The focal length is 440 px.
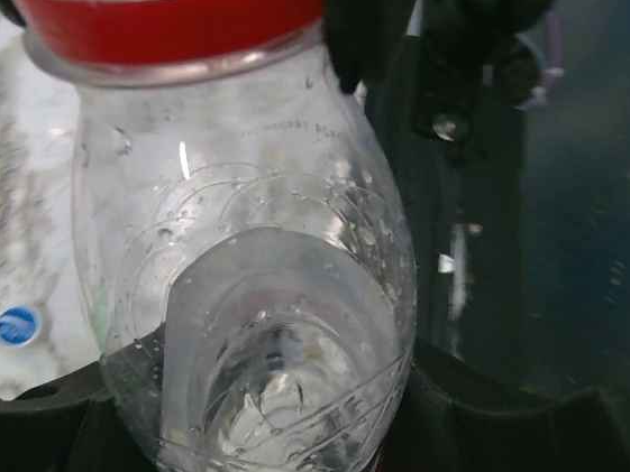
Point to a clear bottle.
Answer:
(248,317)

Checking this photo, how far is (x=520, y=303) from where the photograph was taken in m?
0.38

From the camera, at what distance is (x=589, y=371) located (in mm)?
374

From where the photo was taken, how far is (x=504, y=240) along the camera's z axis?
39.5 cm

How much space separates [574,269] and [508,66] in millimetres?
216

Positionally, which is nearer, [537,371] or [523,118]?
[537,371]

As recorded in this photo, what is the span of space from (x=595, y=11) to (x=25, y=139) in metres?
0.61

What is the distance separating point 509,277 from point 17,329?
0.38m

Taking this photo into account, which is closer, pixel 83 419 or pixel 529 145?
pixel 83 419

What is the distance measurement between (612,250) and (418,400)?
0.43 meters

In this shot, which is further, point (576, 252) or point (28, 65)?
point (576, 252)

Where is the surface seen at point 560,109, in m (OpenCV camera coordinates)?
(0.255, -0.132, 0.464)

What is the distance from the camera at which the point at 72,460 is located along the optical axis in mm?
59

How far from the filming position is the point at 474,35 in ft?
1.31

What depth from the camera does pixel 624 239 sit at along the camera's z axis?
0.43 metres

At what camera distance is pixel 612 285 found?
407mm

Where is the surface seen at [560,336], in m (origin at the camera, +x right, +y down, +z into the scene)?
(0.213, 0.088, 0.379)

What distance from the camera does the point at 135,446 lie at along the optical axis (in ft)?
0.27
